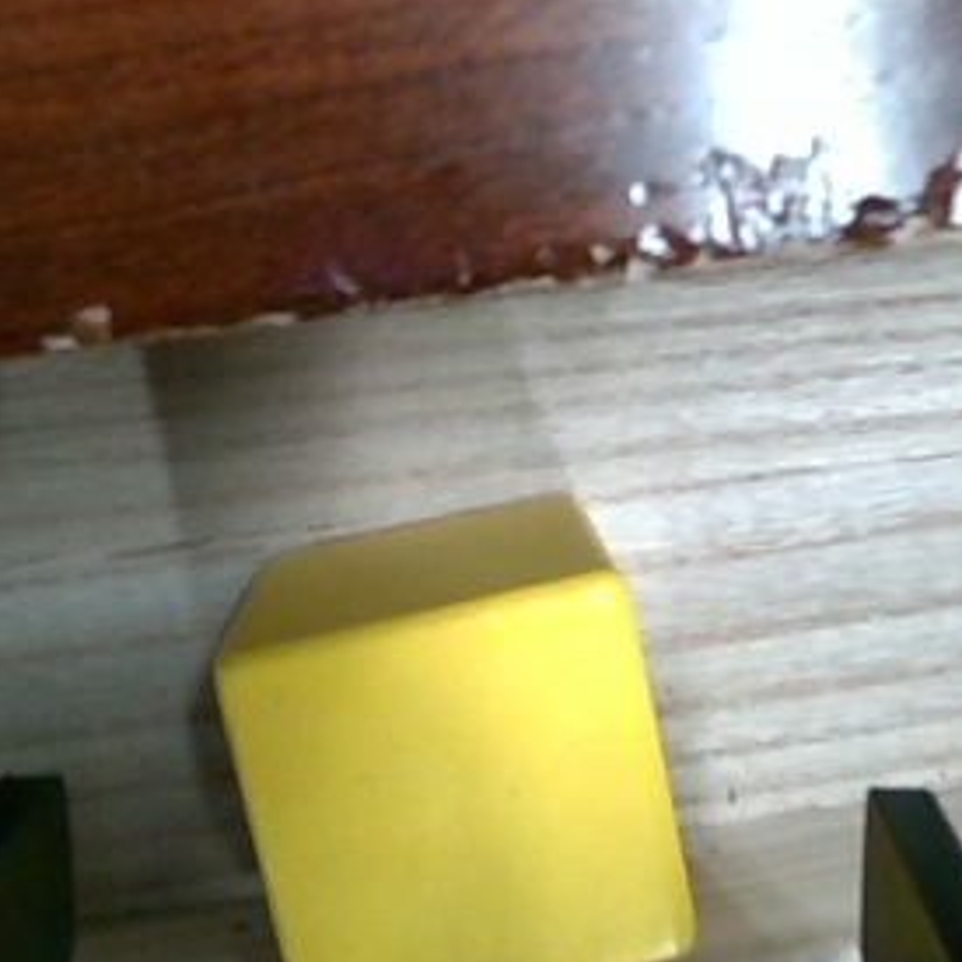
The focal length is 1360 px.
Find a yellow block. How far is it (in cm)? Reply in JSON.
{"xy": [432, 687], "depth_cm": 16.3}
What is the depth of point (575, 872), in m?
0.166
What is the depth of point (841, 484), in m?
0.214
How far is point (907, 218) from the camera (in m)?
0.123
